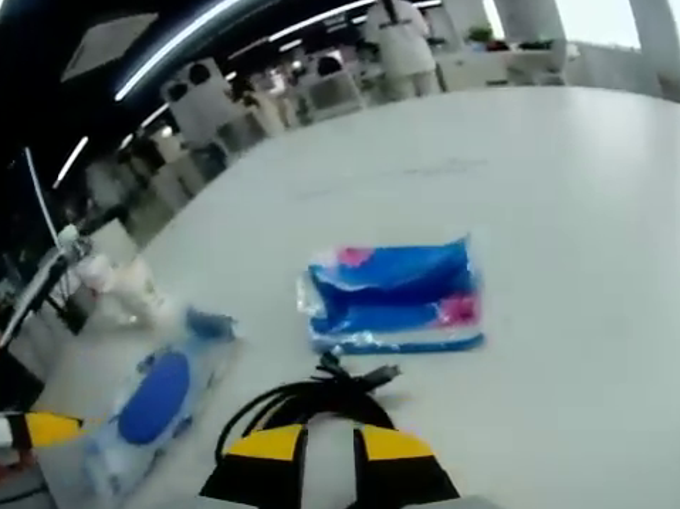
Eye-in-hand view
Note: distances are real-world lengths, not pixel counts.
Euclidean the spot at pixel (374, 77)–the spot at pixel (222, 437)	307 centimetres.
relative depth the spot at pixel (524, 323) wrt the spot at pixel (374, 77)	-239 centimetres.
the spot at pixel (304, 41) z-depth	257 centimetres.
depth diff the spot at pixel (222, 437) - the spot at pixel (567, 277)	-3 centimetres.
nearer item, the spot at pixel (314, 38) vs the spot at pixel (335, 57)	The spot at pixel (335, 57).
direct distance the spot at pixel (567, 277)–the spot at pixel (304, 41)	333 centimetres.
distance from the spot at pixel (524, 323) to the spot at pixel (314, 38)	334 centimetres.
